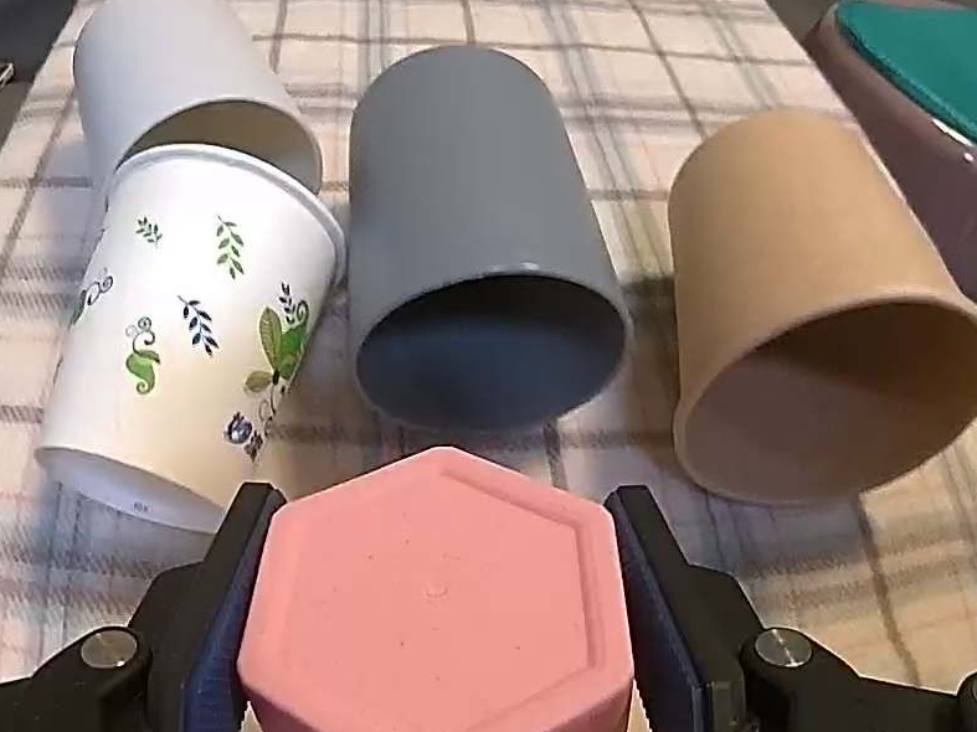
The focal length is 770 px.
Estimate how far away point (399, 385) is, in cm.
20.6
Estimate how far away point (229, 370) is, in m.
0.166
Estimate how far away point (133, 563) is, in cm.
18.2
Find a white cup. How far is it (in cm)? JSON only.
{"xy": [171, 82], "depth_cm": 20.1}
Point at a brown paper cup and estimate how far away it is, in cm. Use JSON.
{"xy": [819, 293], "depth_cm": 14.8}
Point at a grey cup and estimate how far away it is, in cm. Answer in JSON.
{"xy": [472, 231], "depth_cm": 17.0}
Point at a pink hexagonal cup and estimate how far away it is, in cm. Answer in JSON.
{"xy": [438, 690], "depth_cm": 7.8}
